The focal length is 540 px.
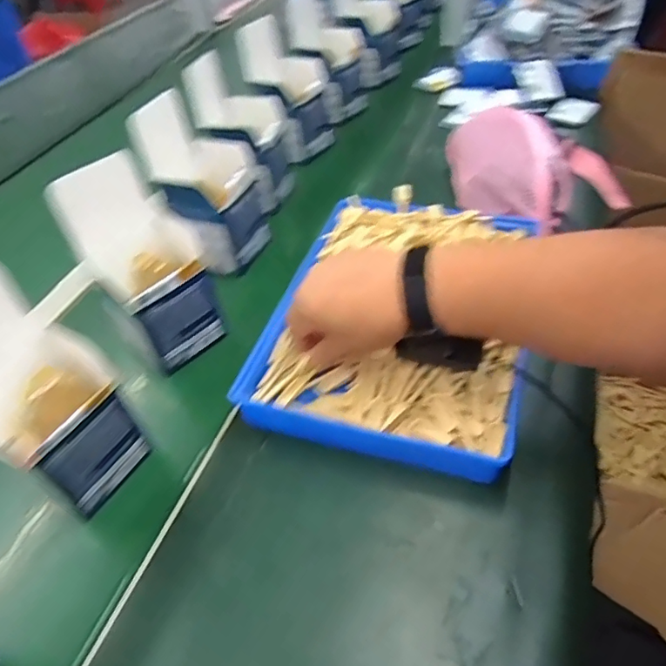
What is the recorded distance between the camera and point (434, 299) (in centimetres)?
38.5

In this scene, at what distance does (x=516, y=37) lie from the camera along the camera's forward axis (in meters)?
0.897

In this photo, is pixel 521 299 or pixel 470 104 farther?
pixel 470 104

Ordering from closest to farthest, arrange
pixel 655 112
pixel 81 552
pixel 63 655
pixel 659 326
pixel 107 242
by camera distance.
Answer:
pixel 659 326 → pixel 63 655 → pixel 81 552 → pixel 107 242 → pixel 655 112

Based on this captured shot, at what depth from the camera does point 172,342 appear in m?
0.519

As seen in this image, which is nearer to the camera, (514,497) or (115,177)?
(514,497)

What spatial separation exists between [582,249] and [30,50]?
8.845 feet

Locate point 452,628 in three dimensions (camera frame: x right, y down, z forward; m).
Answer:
(0.079, 0.197, 0.355)

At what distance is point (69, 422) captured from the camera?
396 millimetres

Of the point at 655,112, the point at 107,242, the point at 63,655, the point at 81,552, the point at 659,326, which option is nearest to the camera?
the point at 659,326

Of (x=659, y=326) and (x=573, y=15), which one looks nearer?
(x=659, y=326)

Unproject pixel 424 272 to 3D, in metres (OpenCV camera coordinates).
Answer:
(0.066, -0.043, 0.386)

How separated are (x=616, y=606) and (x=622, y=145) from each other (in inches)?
30.05

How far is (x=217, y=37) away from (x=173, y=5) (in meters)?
0.113

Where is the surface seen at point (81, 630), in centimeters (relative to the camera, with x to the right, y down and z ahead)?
(-18.5, 21.9, 39.6)

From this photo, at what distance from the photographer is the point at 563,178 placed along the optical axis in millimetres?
630

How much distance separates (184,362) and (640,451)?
2.451 feet

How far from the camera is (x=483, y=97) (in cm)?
88.9

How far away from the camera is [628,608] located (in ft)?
1.700

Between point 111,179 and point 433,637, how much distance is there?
46.0cm

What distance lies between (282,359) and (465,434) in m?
0.181

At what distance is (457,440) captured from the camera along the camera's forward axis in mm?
418

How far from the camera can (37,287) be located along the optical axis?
890 mm
